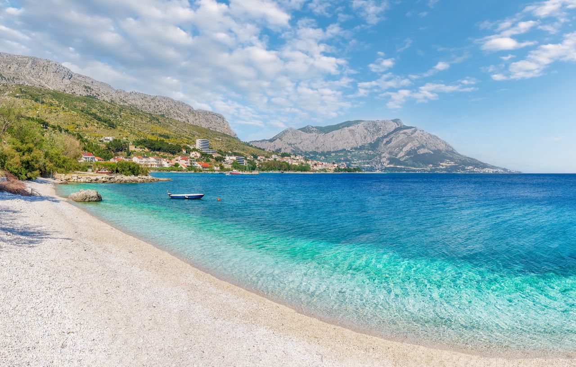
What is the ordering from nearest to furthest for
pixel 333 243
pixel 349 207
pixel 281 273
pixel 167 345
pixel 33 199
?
1. pixel 167 345
2. pixel 281 273
3. pixel 333 243
4. pixel 33 199
5. pixel 349 207

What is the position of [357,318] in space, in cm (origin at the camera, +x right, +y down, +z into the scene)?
(281, 543, 1091)

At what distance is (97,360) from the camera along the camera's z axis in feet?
22.3

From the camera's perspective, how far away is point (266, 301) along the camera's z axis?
12.1m

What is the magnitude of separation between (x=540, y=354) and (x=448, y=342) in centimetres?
276

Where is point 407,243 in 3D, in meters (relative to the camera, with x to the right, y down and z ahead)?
(9.91, 5.00, 22.61)

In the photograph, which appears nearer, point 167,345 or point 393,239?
point 167,345

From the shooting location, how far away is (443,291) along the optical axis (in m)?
13.6

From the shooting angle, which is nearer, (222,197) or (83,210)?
(83,210)

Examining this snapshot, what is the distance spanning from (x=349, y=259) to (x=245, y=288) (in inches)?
304

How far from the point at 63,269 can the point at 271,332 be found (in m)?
9.77

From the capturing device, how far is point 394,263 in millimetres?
17594

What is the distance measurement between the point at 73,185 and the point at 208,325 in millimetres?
63419

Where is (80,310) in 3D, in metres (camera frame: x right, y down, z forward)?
(-6.79, 4.16, 8.88)

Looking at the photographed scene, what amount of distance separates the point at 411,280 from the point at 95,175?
8764 centimetres

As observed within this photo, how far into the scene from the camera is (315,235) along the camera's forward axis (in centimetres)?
2445

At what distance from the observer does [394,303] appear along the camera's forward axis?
12273 mm

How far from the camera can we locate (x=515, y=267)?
17.3m

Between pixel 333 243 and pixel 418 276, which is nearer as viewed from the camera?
pixel 418 276

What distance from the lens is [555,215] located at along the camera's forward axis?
38.7m

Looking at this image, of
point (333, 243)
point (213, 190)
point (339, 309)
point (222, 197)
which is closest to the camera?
point (339, 309)

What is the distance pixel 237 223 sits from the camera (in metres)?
28.6

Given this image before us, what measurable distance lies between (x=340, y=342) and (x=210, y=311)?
4.95 metres
